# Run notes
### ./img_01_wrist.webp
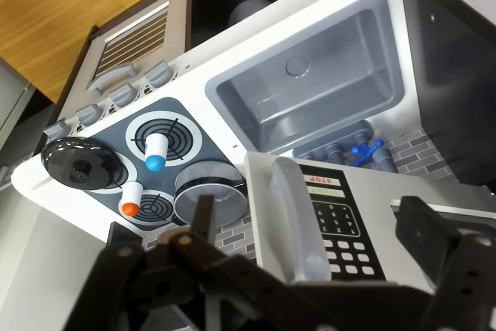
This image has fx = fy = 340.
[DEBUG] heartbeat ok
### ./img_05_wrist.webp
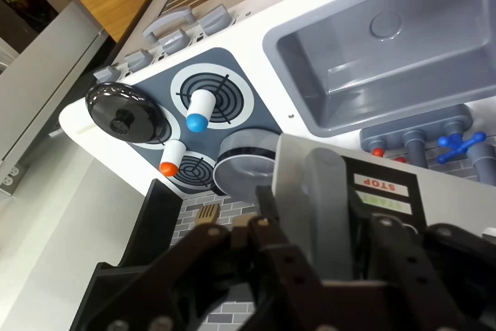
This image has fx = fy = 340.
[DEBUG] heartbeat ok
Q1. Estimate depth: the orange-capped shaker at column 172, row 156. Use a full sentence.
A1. The orange-capped shaker at column 172, row 156 appears at a camera distance of 54.4 cm.

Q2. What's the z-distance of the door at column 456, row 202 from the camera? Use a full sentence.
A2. By my estimate, the door at column 456, row 202 is 20.0 cm from the camera.

